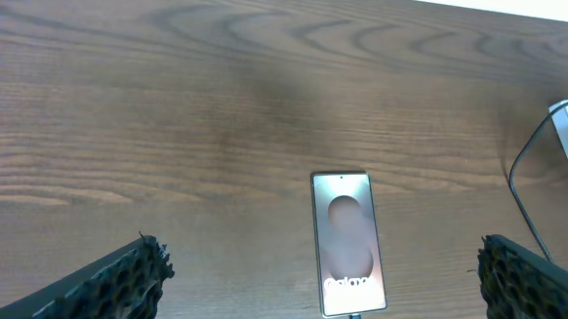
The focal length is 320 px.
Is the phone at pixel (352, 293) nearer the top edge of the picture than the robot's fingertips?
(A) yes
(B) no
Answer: B
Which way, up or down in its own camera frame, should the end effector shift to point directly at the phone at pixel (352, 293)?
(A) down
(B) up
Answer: A
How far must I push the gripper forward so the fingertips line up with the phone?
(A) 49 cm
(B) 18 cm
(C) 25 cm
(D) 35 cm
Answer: B
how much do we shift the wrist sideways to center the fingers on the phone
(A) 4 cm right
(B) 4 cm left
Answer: A
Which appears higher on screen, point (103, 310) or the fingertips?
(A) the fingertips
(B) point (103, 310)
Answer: A
